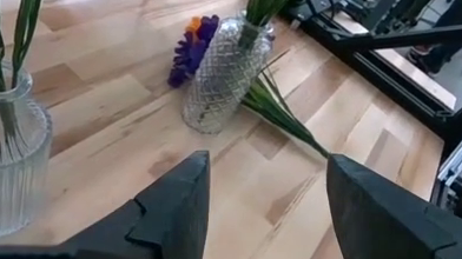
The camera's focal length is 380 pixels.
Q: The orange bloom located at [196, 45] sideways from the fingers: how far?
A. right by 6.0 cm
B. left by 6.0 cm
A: B
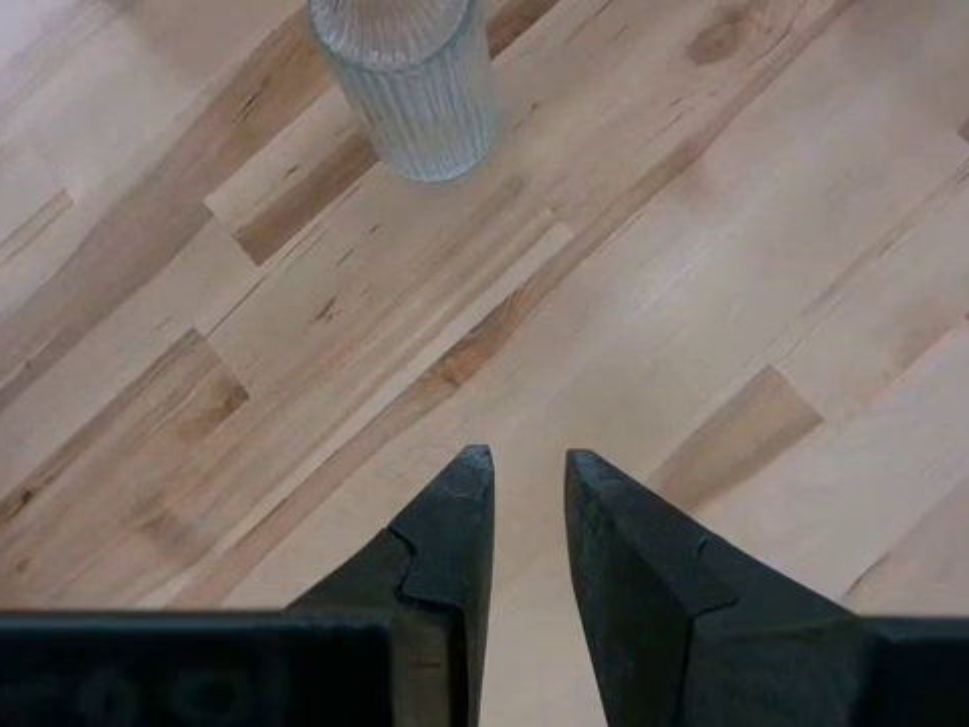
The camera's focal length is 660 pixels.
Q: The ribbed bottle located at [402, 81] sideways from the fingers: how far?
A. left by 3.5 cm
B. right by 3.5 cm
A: A
